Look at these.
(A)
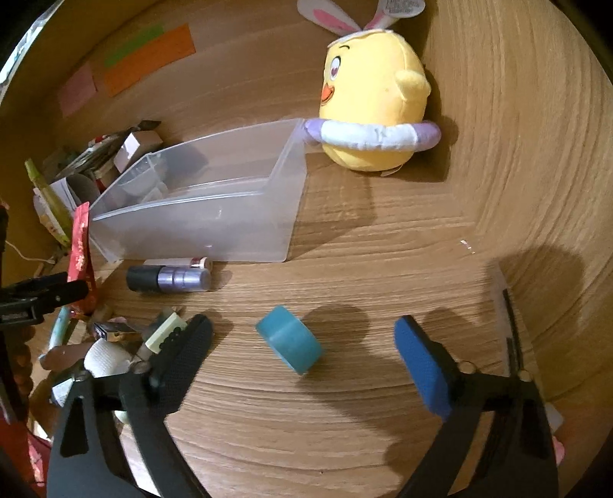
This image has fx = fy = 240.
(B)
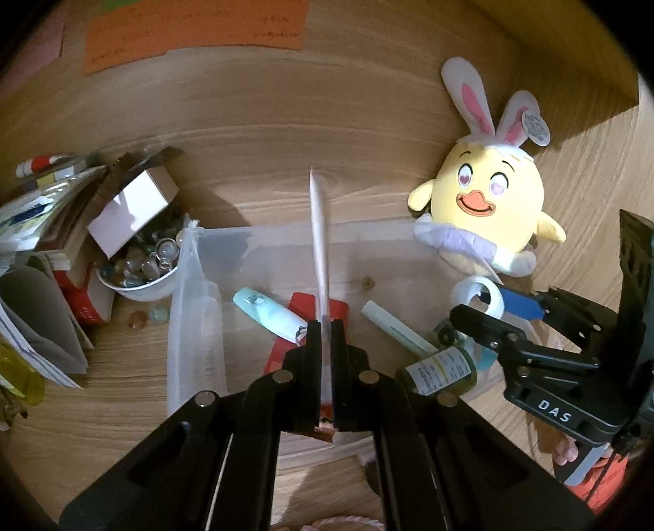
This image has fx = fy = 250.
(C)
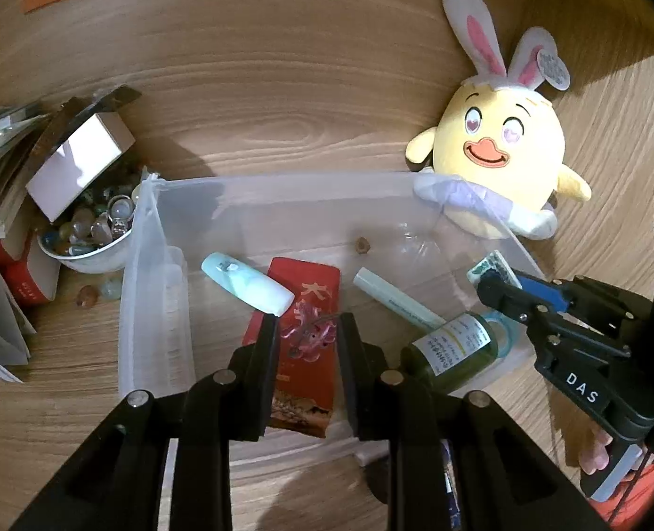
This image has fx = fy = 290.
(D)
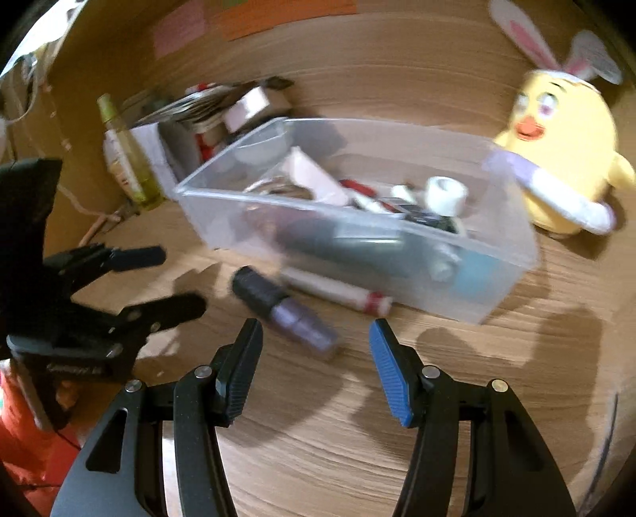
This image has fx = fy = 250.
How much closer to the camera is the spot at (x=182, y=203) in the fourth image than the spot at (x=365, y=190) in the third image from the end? 5 in
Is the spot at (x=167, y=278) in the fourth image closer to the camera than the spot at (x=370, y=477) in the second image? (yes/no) No
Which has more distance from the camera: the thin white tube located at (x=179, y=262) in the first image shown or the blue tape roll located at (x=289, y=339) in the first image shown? The thin white tube
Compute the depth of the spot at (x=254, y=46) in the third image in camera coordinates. 7 in
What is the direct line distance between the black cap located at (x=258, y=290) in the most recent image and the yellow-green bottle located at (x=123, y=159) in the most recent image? 13 in
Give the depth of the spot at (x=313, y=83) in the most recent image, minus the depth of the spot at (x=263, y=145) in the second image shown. 2 in
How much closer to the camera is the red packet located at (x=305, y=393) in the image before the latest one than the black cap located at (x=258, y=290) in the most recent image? 1 in
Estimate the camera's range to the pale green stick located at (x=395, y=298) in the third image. 8 in
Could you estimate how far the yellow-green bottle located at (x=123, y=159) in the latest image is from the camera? 11 in
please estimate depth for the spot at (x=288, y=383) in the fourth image 6 in
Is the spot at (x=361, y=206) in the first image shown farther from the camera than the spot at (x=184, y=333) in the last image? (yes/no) Yes
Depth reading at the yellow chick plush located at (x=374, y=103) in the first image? 7 in
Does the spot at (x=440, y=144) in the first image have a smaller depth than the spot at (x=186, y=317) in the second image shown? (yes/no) No
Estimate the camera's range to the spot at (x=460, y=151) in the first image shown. 7 in
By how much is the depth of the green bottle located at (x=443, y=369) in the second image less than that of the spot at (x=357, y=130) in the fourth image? 3 in
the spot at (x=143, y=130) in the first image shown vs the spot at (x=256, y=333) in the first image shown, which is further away The spot at (x=143, y=130) in the first image shown
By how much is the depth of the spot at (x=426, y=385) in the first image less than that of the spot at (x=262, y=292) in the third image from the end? 6 in
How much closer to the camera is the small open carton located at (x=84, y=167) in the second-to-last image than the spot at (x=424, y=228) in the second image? 4 in
